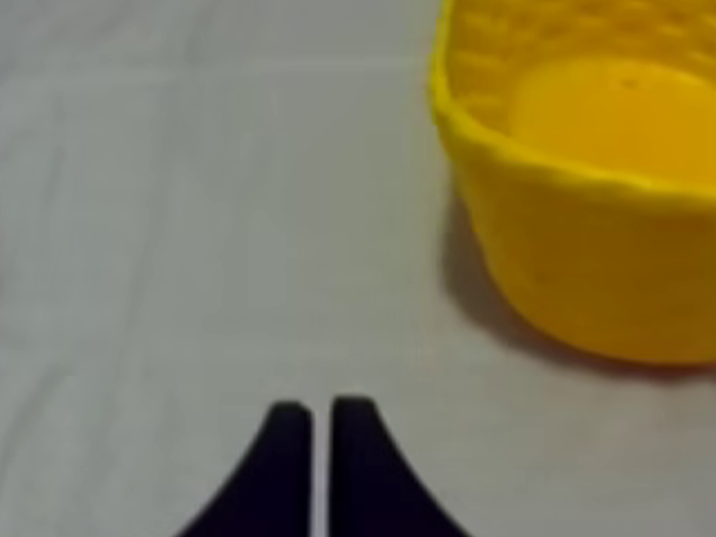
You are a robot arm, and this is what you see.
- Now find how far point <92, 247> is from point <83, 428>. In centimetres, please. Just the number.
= 9.3
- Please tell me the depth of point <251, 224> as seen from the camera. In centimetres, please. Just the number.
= 37.3
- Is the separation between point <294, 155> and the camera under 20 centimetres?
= No
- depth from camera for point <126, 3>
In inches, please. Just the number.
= 19.7
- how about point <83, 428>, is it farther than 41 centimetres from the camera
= No
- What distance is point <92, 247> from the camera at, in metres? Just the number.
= 0.369
